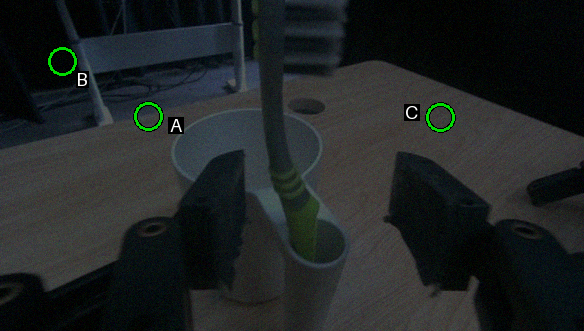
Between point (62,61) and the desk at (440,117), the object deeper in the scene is point (62,61).
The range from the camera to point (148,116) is 36 cm.
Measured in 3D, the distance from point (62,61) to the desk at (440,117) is 192 cm.
